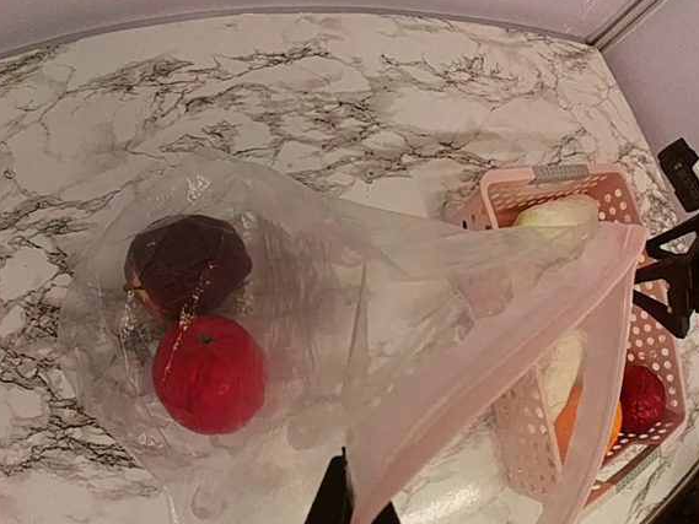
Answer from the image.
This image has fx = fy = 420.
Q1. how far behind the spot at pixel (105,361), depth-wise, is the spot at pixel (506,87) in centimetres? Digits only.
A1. 19.8

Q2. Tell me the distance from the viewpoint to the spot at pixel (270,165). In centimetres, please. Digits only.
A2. 34.8

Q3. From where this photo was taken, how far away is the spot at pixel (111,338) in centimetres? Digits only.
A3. 27.5

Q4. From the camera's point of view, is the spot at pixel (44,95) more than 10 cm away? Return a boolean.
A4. True

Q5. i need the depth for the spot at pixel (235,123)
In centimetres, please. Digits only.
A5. 34.9

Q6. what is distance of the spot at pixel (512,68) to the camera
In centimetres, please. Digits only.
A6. 48.3

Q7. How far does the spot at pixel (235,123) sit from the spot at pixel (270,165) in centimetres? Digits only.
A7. 5.3

